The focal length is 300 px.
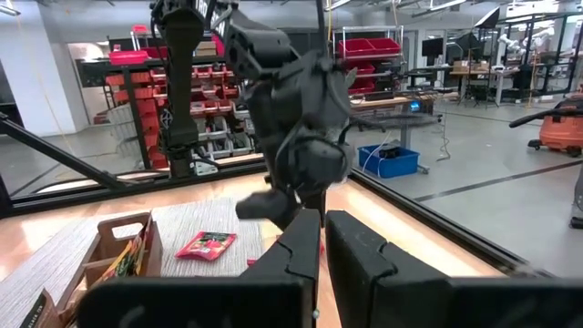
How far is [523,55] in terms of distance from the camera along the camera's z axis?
4.874 meters

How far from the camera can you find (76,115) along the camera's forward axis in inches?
186.60

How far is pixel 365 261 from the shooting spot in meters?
0.066

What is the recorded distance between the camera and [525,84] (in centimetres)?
501.6

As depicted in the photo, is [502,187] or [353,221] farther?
[502,187]

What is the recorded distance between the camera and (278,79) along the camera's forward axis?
1.071ft

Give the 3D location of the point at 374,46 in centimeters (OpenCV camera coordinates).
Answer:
(133.9, -198.1, 489.3)

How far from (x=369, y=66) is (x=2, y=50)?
554.5cm

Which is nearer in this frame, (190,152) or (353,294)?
(353,294)

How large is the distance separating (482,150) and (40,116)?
6.351m

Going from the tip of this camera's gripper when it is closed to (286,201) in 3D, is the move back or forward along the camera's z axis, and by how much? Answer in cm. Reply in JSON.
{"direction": "forward", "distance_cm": 22.5}

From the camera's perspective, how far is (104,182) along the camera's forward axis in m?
0.657

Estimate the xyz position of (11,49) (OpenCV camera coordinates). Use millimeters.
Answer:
(-4172, -1697, 4318)

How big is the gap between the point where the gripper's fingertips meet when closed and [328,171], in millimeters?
228

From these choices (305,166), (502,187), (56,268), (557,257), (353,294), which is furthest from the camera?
(502,187)

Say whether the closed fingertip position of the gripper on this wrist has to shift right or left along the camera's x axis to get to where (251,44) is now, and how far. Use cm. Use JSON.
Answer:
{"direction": "left", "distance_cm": 5.9}

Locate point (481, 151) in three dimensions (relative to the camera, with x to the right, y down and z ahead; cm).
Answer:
(229.2, -16.2, 358.9)

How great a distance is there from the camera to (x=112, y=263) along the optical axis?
340 mm

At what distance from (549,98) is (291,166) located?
6.473 metres

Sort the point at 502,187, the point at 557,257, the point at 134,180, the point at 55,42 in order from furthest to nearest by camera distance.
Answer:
the point at 55,42, the point at 502,187, the point at 557,257, the point at 134,180

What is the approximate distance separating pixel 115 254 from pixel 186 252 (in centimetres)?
9.2

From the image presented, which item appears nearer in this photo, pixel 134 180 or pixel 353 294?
pixel 353 294

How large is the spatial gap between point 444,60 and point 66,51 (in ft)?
20.440

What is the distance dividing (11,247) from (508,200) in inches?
115.98

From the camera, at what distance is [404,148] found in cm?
322.8

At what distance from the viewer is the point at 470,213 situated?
2.265 meters

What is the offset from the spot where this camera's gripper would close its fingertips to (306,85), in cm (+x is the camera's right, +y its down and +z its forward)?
(0.1, -9.8, 18.5)
